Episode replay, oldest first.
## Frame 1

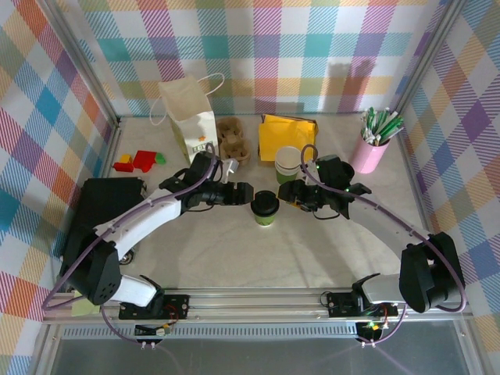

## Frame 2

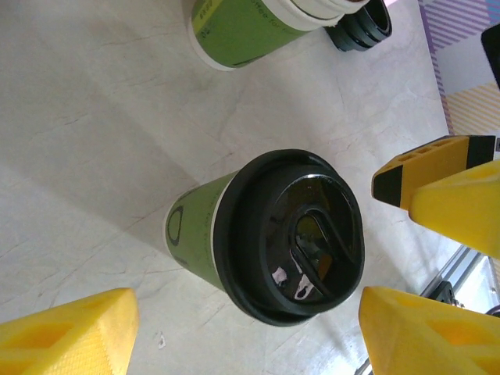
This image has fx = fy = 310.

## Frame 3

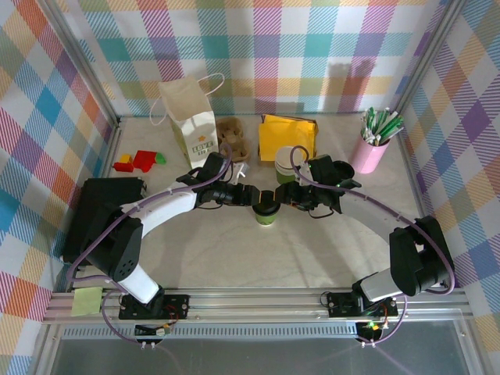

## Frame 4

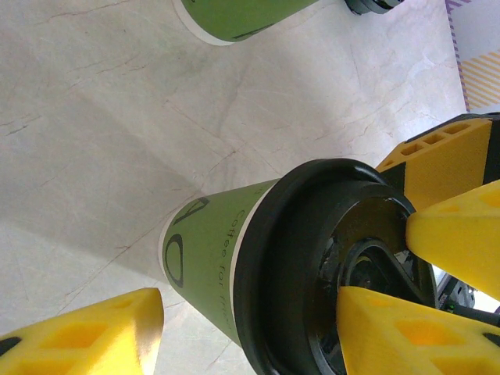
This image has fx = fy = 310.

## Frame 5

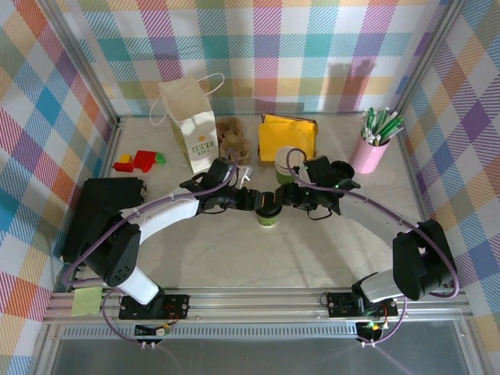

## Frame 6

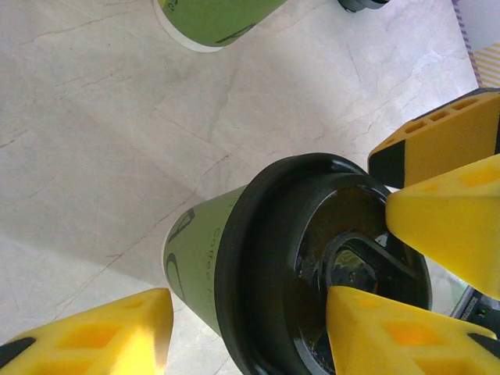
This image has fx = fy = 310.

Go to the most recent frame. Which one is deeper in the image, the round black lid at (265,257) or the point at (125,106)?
The point at (125,106) is farther.

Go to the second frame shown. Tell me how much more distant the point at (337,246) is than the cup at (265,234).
That's about 1.0 inches.

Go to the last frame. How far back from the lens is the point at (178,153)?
It's roughly 7.9 inches from the lens.

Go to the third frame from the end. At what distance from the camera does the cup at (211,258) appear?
Its depth is about 4.8 inches.

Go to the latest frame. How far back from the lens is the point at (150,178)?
The depth is 7.4 inches.

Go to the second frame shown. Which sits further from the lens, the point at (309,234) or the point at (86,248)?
the point at (86,248)

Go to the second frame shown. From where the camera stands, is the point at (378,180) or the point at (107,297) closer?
The point at (107,297) sits closer.

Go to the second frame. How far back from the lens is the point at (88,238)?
The point at (88,238) sits about 8.0 inches away.

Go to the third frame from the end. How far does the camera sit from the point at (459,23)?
Maybe 20.6 inches.

